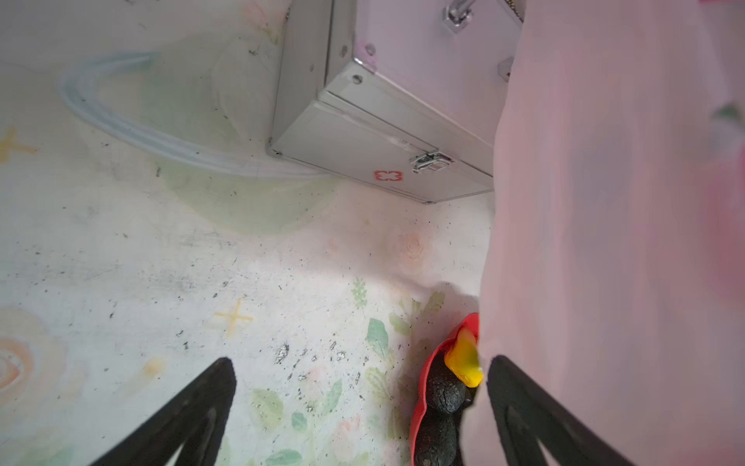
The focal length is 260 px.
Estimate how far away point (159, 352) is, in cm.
19.9
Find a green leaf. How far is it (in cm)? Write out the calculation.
Pixel: (267, 402)
Edge pixels: (261, 389), (278, 426)
Span in the image = √((278 − 261)² + (426 − 389)²) = 41 px
Real span ≈ 3.8 cm
Distance = focal length × real span / span in the image = 260 × 3.8 / 41 = 24.1 cm
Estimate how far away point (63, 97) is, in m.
0.183
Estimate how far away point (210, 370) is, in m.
0.081
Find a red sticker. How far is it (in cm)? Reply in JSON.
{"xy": [381, 175], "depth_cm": 29.7}
